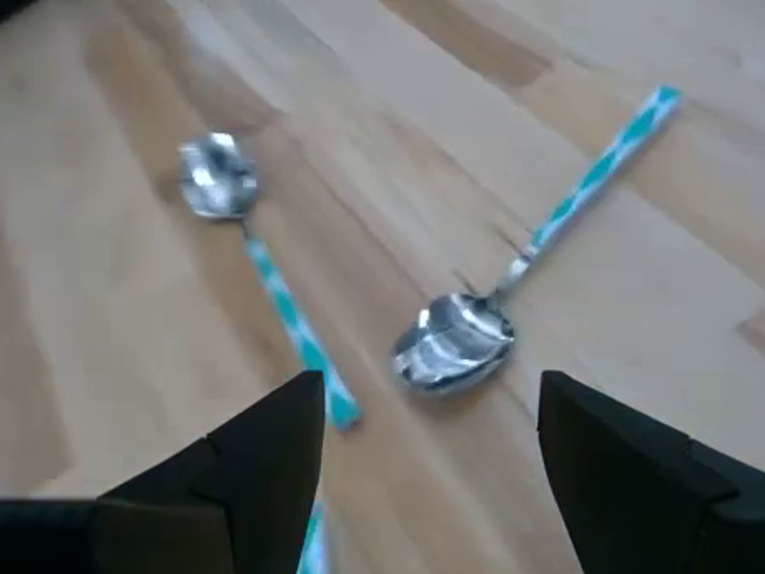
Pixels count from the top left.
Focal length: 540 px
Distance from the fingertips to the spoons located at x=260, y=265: 16.2 centimetres.
